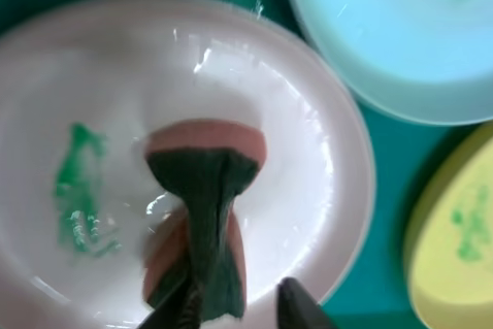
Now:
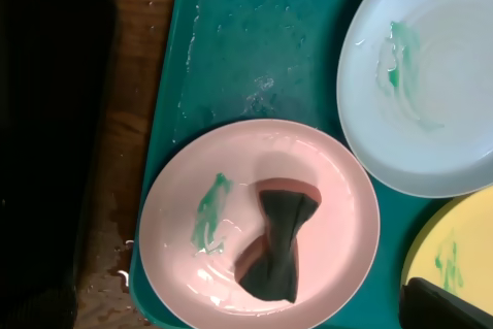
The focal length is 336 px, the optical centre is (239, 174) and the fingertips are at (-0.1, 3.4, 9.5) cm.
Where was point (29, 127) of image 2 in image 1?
out of view
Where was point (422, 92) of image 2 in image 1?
out of view
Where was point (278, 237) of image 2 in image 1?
[195, 231]
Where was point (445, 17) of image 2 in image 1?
out of view
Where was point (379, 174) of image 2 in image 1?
[370, 92]
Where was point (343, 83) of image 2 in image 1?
out of view
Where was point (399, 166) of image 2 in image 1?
[405, 74]
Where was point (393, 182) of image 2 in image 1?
[394, 104]
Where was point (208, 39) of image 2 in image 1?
out of view
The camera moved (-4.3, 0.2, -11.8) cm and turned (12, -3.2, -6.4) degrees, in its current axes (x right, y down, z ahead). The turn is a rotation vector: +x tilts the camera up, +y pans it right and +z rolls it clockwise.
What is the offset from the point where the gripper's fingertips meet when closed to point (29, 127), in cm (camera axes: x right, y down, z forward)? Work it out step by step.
In image 1: out of view, so can't triangulate
Depth by eye ≈ 24.0 cm
Right of the camera ≈ -15.2 cm
Down from the camera ≈ -3.4 cm
From the fingertips = (right, down, depth) - fingertips = (-15.2, -3.4, 24.0) - (-0.1, 3.4, 9.5) = (-15.1, -6.8, 14.5) cm
Is that point where the fingertips would close? no
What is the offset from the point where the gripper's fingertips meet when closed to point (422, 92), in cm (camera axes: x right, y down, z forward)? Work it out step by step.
In image 1: out of view, so can't triangulate
Depth by eye ≈ 25.5 cm
Right of the camera = (x - centre x) * depth / focal length = (422 - 239) * 25.5 / 336 = 13.9 cm
Down from the camera = (y - centre y) * depth / focal length = (92 - 174) * 25.5 / 336 = -6.2 cm
From the fingertips = (right, down, depth) - fingertips = (13.9, -6.2, 25.5) - (-0.1, 3.4, 9.5) = (14.0, -9.6, 16.0) cm
Is that point where the fingertips would close? no
